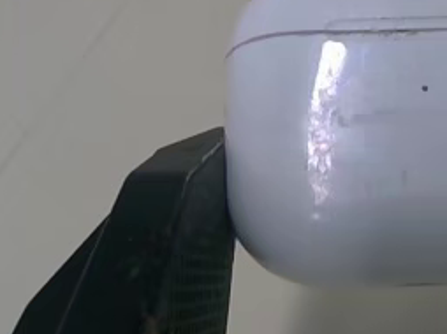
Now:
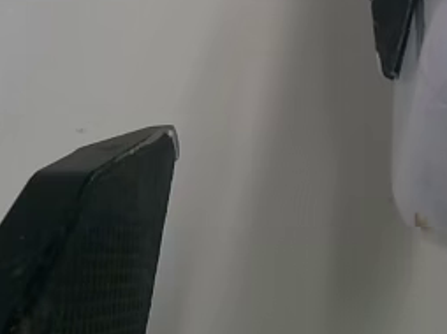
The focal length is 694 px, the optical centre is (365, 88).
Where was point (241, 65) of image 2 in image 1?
hidden
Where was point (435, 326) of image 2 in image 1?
out of view
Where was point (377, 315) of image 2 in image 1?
out of view
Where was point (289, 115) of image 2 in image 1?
hidden
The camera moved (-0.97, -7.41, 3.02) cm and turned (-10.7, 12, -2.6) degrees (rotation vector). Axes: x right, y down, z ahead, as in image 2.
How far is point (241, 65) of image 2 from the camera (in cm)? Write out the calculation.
In image 1: hidden, so can't triangulate
Depth by eye: about 21.1 cm
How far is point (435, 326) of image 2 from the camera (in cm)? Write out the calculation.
In image 1: out of view, so can't triangulate
Depth by eye: about 16.7 cm
